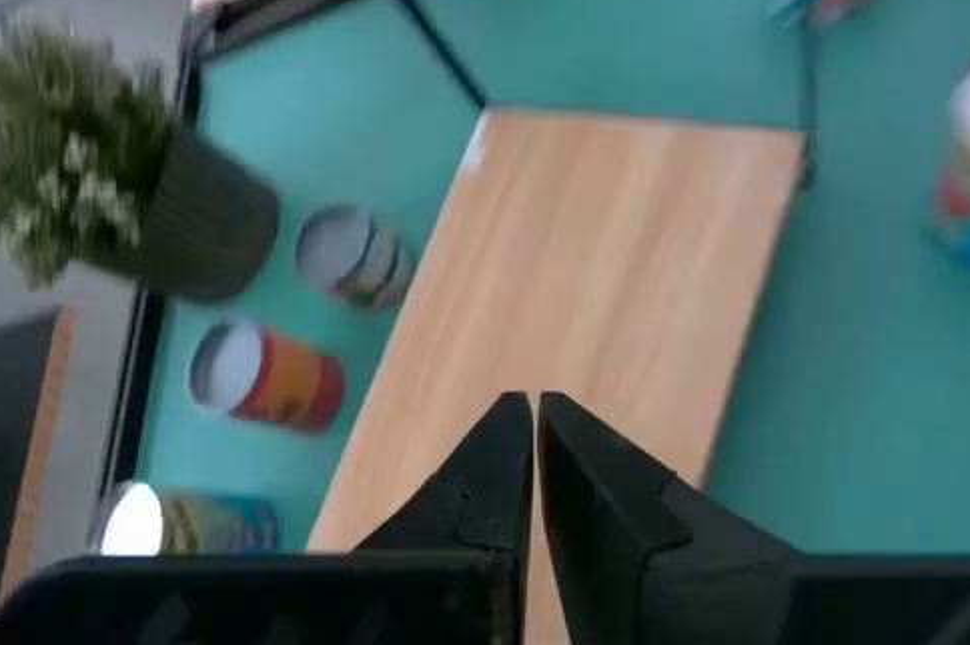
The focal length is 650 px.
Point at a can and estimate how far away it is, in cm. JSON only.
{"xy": [261, 377], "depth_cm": 39.2}
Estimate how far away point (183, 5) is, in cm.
259.3
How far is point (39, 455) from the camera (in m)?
2.082
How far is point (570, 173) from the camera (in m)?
0.381
